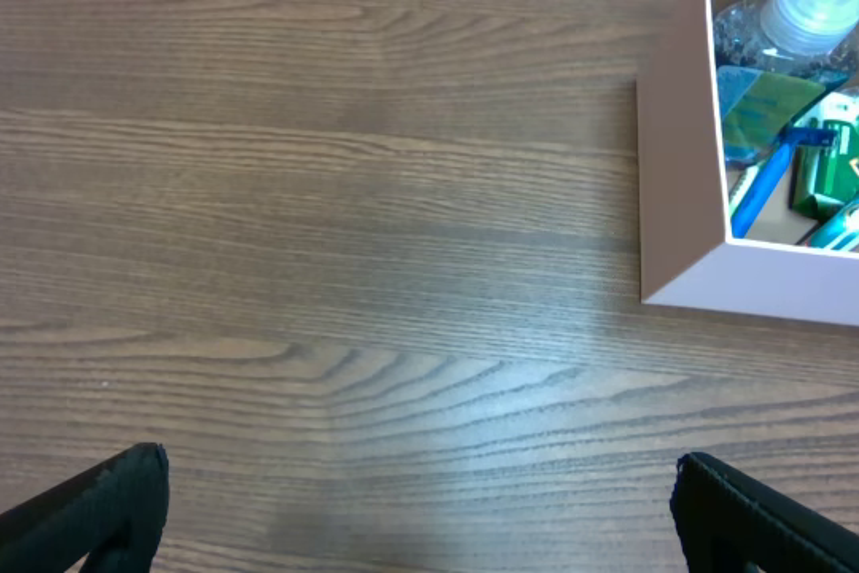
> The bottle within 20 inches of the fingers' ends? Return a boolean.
true
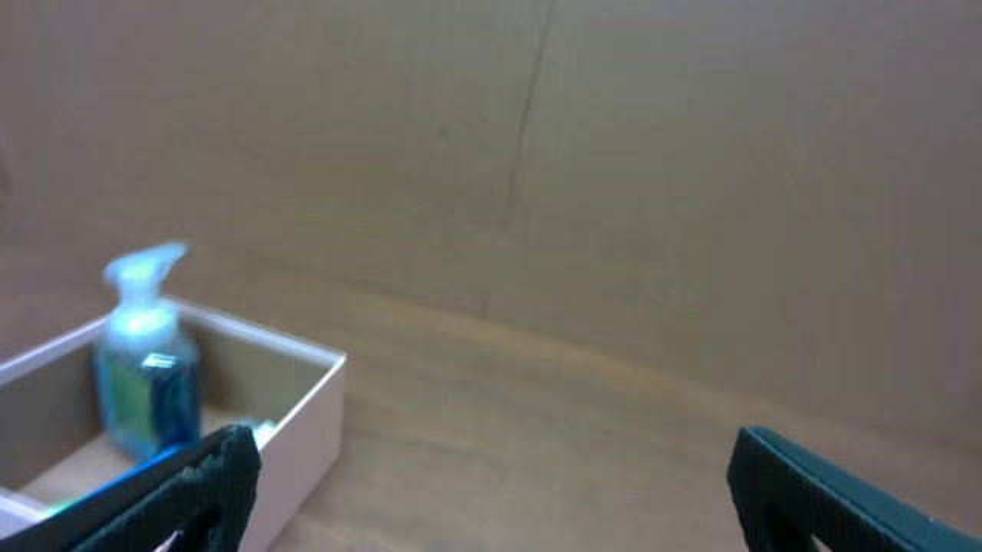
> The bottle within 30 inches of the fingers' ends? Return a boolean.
true
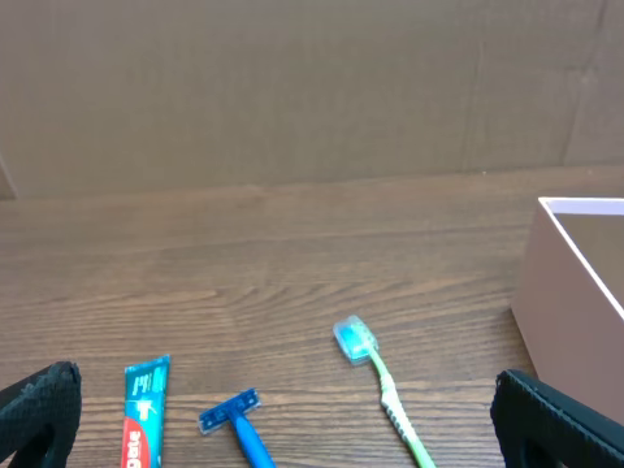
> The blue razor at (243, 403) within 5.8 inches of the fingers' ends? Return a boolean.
false
